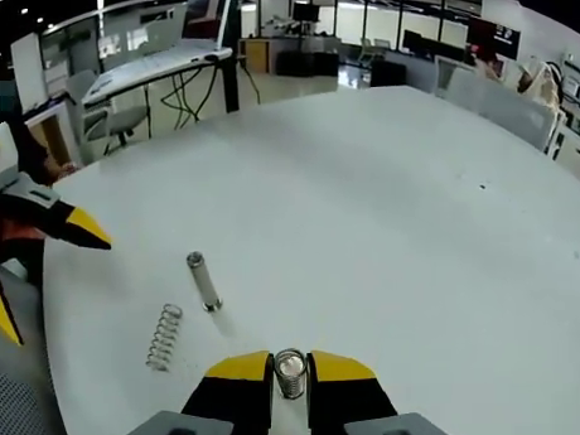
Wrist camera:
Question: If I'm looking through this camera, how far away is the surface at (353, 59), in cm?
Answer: 452

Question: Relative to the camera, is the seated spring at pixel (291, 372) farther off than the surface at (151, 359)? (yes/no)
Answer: no

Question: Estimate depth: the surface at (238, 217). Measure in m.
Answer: 0.28

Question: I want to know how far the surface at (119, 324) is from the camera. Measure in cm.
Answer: 18

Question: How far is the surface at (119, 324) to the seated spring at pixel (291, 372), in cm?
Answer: 16

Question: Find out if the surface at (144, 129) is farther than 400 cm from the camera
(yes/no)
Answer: no

